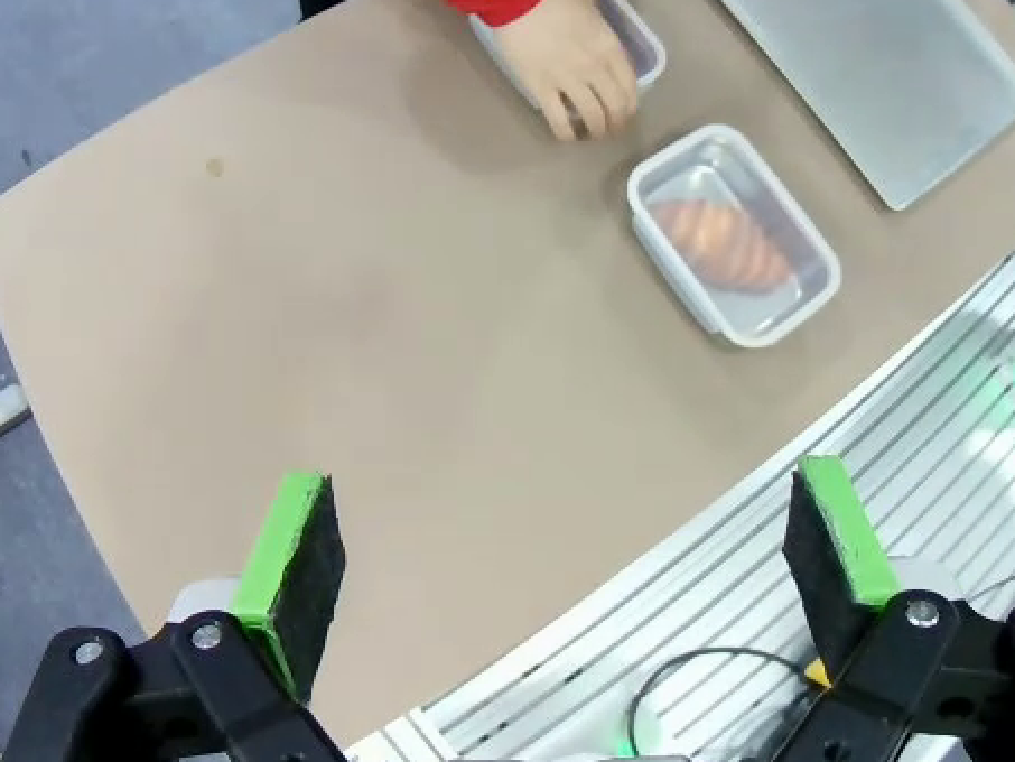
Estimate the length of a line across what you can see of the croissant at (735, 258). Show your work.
Real span ~ 10.9 cm
Edge pixels: (688, 201), (762, 291)
Span in pixels = sqrt((762 - 688)**2 + (291 - 201)**2) = 117 px
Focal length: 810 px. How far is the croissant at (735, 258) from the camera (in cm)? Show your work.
Depth = focal length * real span / span in pixels = 810 * 10.9 / 117 = 75.5 cm
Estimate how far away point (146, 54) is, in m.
1.658
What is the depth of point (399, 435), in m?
0.652
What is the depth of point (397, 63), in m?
0.764
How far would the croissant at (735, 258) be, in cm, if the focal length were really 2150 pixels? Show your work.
Depth = focal length * real span / span in pixels = 2150 * 10.9 / 117 = 200.3 cm
